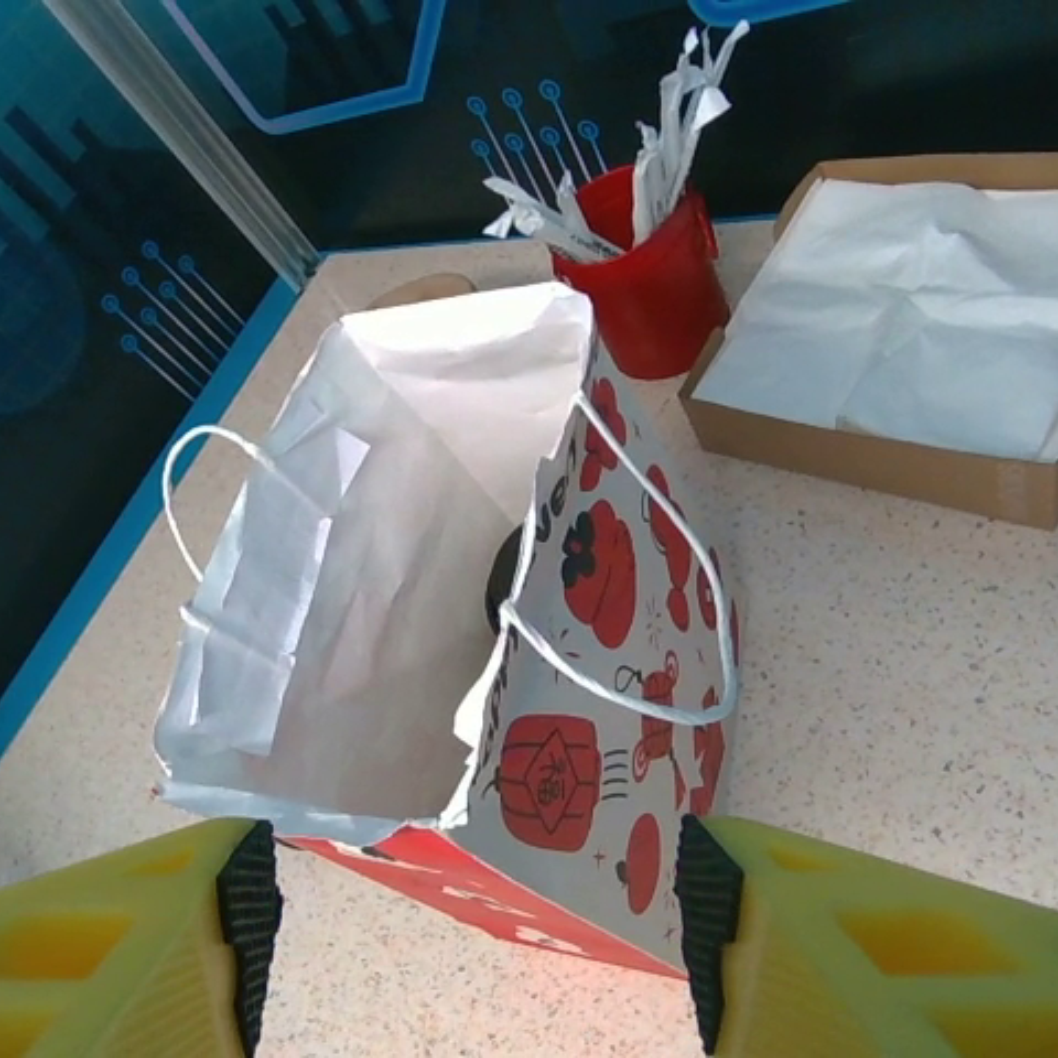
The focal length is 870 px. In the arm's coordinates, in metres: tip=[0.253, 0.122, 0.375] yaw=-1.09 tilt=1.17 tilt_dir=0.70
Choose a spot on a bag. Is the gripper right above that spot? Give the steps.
Bag: pixel (510, 776)
Where the gripper would land: below the picture
Offset right in the picture ≈ -0.060 m
Offset up in the picture ≈ 0.072 m
Picture right, in the arm's axes = (cos(yaw), sin(yaw)) = (cos(-1.09), sin(-1.09)) = (0.462, -0.887)
Picture up, in the arm's axes = (-sin(yaw), cos(yaw)) = (0.887, 0.462)
Move = offset right * picture right + offset up * picture up = -0.060 * (0.462, -0.887) + 0.072 * (0.887, 0.462) = (0.036, 0.086) m
Target = tip + move = (0.253, 0.122) + (0.036, 0.086) = (0.289, 0.208) m
Length of the move = sqrt(0.036^2 + 0.086^2) = 0.093 m
Lined up (within 0.02 m)? 0.093 >= 0.02, so no
